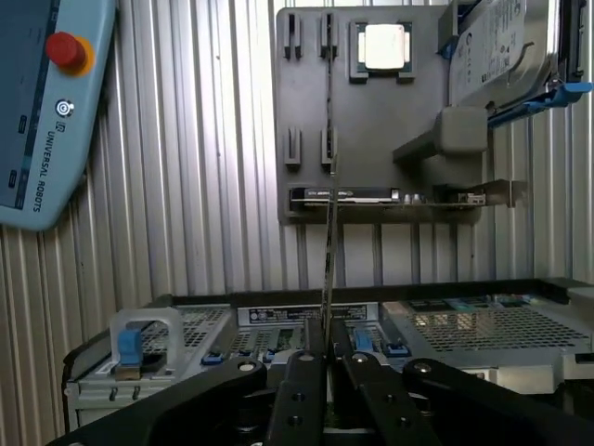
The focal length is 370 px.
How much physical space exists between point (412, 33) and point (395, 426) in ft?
1.232

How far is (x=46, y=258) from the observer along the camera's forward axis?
1.274ft

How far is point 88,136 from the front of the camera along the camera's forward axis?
35.0 centimetres

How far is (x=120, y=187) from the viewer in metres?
0.381

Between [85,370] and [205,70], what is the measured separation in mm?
294

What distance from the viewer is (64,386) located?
220mm

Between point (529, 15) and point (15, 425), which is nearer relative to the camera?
point (529, 15)

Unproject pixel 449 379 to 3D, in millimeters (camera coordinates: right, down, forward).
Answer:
(41, 41, 97)

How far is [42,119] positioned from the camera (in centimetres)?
34.6

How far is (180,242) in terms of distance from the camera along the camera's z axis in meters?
0.384

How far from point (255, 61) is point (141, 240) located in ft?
0.724

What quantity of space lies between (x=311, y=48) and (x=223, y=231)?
207 millimetres

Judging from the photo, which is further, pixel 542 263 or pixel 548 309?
pixel 542 263

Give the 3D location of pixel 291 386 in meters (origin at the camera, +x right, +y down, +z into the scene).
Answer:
(-0.001, 0.040, 0.092)

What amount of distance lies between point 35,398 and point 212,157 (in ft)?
1.079

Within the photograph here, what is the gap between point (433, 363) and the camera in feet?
0.347

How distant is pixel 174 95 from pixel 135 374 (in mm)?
275

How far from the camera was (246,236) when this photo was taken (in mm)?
383

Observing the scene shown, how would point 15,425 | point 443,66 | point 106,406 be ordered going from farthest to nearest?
point 15,425 > point 443,66 > point 106,406

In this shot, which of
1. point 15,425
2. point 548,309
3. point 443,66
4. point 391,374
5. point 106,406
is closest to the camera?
point 391,374

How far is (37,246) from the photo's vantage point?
0.387 m

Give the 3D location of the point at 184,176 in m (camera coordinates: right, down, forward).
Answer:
(-0.117, -0.053, 0.380)

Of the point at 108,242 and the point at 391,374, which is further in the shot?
the point at 108,242
